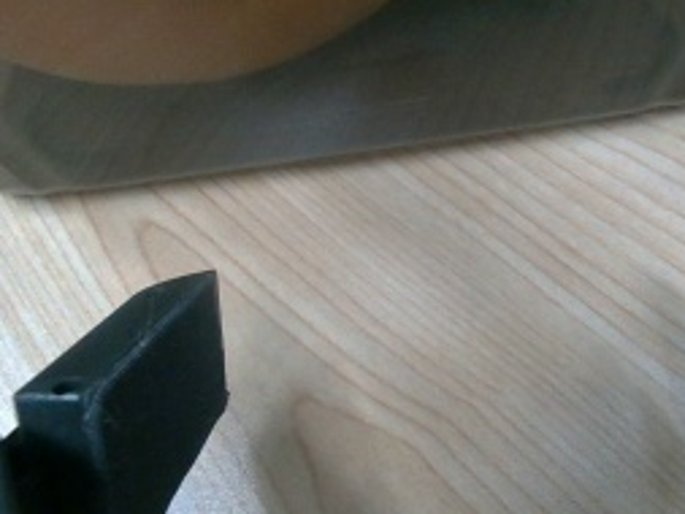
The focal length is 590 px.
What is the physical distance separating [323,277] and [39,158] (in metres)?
0.065

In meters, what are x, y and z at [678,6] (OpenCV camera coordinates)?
(0.063, -0.047, 0.105)

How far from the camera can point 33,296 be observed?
137 mm

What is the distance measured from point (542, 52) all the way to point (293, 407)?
0.084 m

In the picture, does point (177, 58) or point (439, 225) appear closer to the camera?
point (177, 58)

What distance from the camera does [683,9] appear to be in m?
0.106

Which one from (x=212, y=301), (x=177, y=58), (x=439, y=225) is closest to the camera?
(x=212, y=301)

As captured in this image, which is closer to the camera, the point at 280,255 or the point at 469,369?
the point at 469,369

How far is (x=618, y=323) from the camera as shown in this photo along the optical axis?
0.111m

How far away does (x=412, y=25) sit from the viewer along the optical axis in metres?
0.106

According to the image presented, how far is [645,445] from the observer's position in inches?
3.88

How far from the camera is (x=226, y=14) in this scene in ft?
0.333

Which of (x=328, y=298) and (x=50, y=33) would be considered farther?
(x=328, y=298)

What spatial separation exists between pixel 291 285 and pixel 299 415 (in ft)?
0.095

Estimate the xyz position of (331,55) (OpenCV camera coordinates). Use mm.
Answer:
(-2, -37, 111)

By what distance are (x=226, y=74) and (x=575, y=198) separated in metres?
0.078

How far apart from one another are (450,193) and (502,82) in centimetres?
2.7

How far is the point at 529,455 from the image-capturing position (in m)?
0.101

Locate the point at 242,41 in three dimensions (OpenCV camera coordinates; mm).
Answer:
(-17, -38, 107)

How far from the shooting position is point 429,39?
0.108 metres

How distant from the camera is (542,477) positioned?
9.9 cm

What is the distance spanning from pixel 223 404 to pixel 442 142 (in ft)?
0.275

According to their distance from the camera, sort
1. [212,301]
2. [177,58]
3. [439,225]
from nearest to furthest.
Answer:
1. [212,301]
2. [177,58]
3. [439,225]
